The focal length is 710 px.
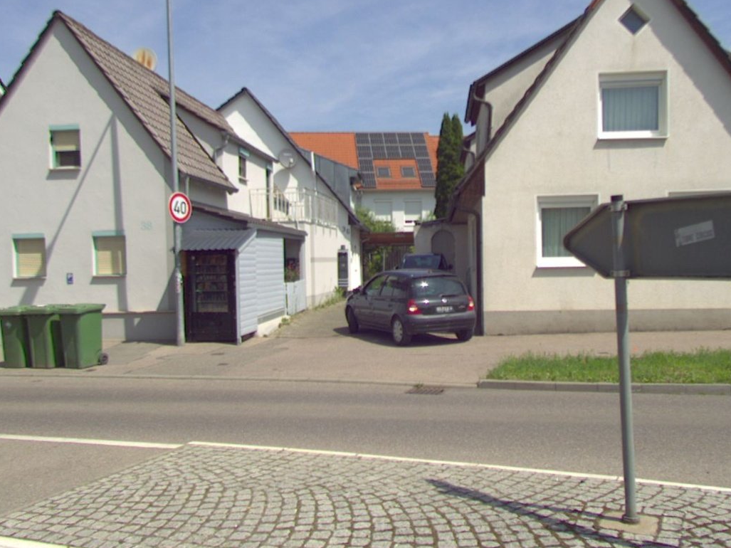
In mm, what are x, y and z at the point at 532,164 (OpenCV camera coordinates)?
(3470, -2205, 14766)

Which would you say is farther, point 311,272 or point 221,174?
point 311,272

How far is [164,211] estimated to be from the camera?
15354mm

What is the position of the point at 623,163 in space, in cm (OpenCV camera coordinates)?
(529, -220, 1461)

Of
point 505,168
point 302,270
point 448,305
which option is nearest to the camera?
point 448,305

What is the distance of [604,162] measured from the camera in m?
14.6

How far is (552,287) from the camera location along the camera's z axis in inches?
581

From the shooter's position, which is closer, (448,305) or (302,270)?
(448,305)

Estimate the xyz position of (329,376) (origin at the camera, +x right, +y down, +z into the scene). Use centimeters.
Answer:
(-53, 147, 1053)

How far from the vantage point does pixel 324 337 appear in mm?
15903

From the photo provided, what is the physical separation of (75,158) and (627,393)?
12.8 meters

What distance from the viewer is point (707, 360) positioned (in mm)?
10400

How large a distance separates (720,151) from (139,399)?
12051mm

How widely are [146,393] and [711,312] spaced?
11183 millimetres

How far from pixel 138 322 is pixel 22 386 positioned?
14.9 ft

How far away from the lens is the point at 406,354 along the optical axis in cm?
1300

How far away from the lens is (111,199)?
15585 mm

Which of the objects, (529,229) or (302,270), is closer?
(529,229)

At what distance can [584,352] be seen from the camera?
12231mm

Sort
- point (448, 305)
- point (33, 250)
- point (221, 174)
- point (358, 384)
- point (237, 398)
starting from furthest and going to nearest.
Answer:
point (221, 174) > point (33, 250) > point (448, 305) > point (358, 384) > point (237, 398)

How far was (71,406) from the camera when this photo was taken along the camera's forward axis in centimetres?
909

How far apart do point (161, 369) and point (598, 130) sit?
32.1 feet

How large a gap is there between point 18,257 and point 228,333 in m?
5.36
